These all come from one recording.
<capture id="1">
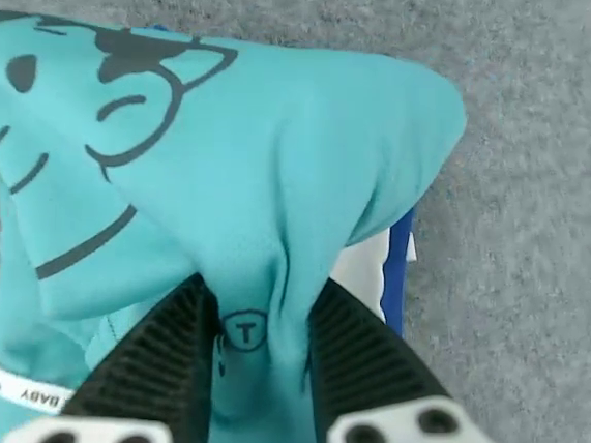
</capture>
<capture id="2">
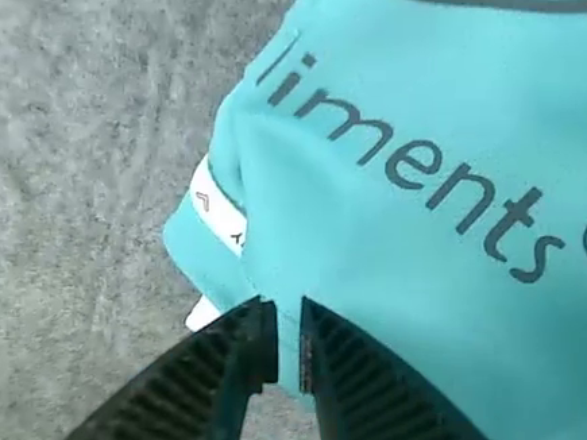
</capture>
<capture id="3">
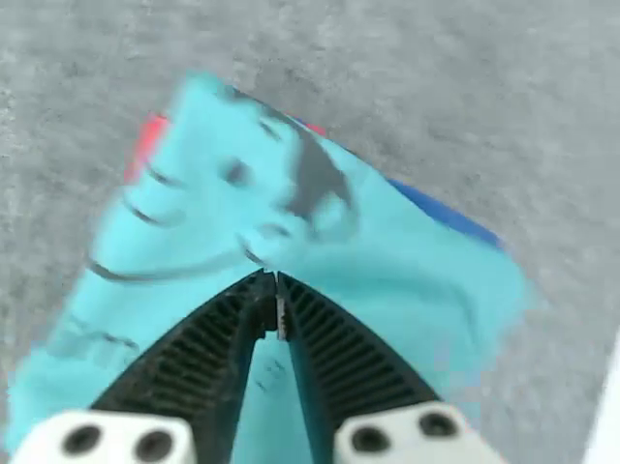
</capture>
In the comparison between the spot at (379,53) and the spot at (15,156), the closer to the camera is the spot at (15,156).
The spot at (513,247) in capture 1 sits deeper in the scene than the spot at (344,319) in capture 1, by 21.4cm.
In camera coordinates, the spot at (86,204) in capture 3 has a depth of 20.2cm.
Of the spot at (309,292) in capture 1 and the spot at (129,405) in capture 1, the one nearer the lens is the spot at (129,405) in capture 1.
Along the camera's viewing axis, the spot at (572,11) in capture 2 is 13.6cm out.
